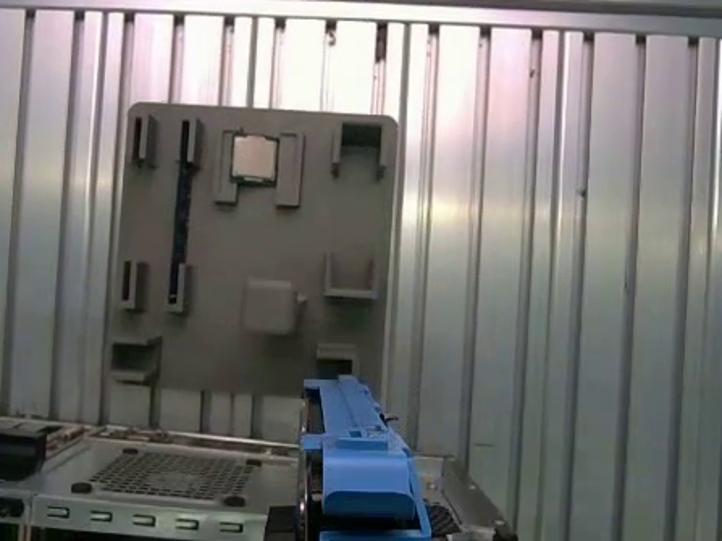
<question>Let me know the depth of the spot at [514, 369].
(A) 91.8 cm (B) 169.0 cm (C) 49.9 cm</question>
<answer>C</answer>
<question>Tell me the distance from the viewpoint to the spot at [212, 150].
(A) 16.6 cm (B) 9.7 cm (C) 28.4 cm (D) 48.6 cm</question>
<answer>D</answer>
<question>In this image, is the spot at [475, 68] over 80 cm away from the camera?
(A) Yes (B) No</question>
<answer>B</answer>
<question>Give me the range from the camera to the spot at [493, 28].
(A) 51.3 cm (B) 101.6 cm</question>
<answer>A</answer>
<question>which one closer to camera, the spot at [630, 272] or the spot at [351, 422]?
(A) the spot at [630, 272] (B) the spot at [351, 422]</question>
<answer>B</answer>
